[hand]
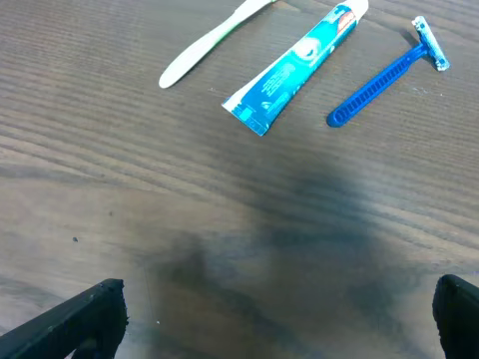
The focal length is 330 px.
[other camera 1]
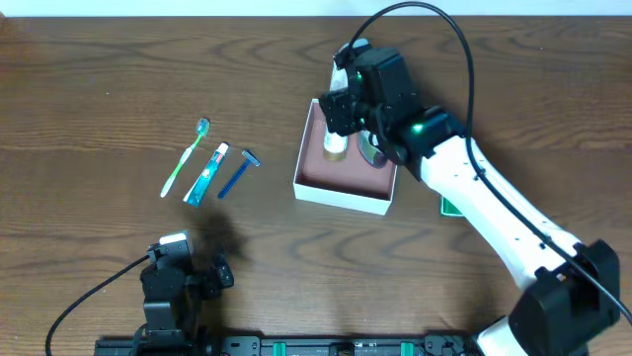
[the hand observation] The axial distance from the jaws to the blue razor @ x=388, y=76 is 17 cm.
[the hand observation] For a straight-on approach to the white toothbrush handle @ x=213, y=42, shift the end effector 4 cm to the left and 6 cm up.
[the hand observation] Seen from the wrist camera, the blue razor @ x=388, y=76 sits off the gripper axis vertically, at 4 cm up.
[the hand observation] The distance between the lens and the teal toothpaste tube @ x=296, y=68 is 22 cm.
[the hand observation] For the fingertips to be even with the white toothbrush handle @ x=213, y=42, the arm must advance 18 cm.
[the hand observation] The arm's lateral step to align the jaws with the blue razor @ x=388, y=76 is 8 cm to the right.
